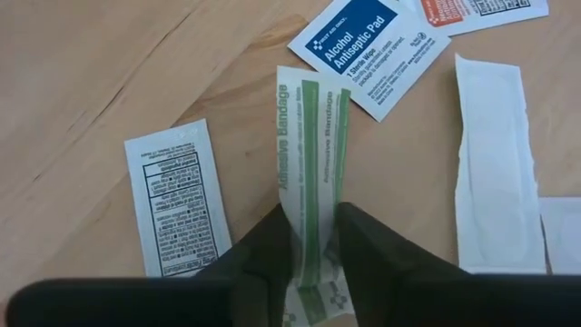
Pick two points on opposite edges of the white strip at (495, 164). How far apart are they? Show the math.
True size ≈ 3.1 cm
Opposite edges: (458, 167), (532, 162)
Apparent size = √((532 - 458)² + (167 - 162)²) = 74 px
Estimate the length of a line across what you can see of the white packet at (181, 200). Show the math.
True size ≈ 3.3 cm
Opposite edges: (135, 210), (221, 192)
Apparent size = √((221 - 135)² + (210 - 192)²) = 88 px
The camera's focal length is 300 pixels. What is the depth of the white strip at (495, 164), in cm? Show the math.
Distance from the camera = focal length × true size / apparent size = 300 × 3.1 / 74 = 12.6 cm
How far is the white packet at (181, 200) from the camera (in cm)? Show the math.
Distance from the camera = focal length × true size / apparent size = 300 × 3.3 / 88 = 11.2 cm
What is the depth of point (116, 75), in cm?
11.9
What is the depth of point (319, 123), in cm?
9.3
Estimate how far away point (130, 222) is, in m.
0.109
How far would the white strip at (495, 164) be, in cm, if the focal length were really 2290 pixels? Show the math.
Distance from the camera = focal length × true size / apparent size = 2290 × 3.1 / 74 = 95.9 cm
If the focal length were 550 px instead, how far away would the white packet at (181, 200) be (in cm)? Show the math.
Distance from the camera = focal length × true size / apparent size = 550 × 3.3 / 88 = 20.6 cm
